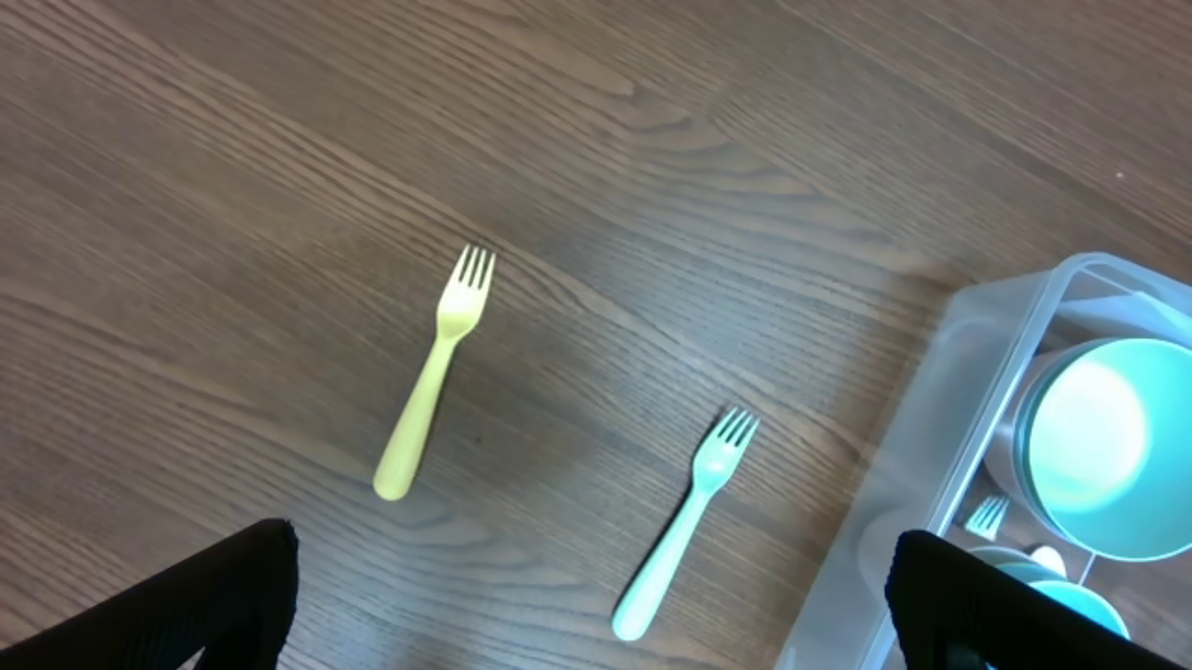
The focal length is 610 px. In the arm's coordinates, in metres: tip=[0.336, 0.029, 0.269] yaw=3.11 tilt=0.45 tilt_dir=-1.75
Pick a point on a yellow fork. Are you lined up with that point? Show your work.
Yellow fork: pixel (466, 294)
Spot straight below the gripper: (565, 388)
Gap right in the picture ≈ -0.060 m
Gap up in the picture ≈ 0.056 m
Picture right, in the arm's axes = (cos(yaw), sin(yaw)) = (cos(3.11), sin(3.11)) = (-1.000, 0.032)
Picture up, in the arm's axes = (-sin(yaw), cos(yaw)) = (-0.032, -1.000)
Move = gap right × picture right + gap up × picture up = -0.060 × (-1.000, 0.032) + 0.056 × (-0.032, -1.000) = (0.058, -0.058) m
Target = tip + move = (0.336, 0.029) + (0.058, -0.058) = (0.394, -0.029) m
Length of the move = √(0.058² + (-0.058)²) = 0.082 m
Lined up (within 0.02 m)? 0.082 ≥ 0.02, so no
